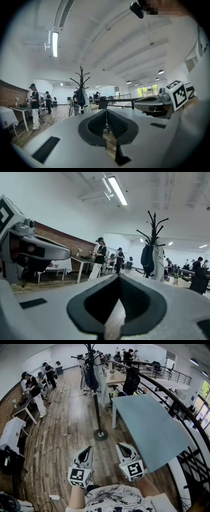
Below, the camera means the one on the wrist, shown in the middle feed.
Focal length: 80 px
The camera's distance to the bag near (148, 258) comes out to 0.74 meters.
The camera's distance to point (176, 262) comes out to 4.39 meters.
The camera's distance to point (156, 214) comes out to 2.79 meters.
The camera's distance to point (109, 210) comes out to 3.78 meters.
The camera's distance to point (134, 264) comes out to 5.47 meters.
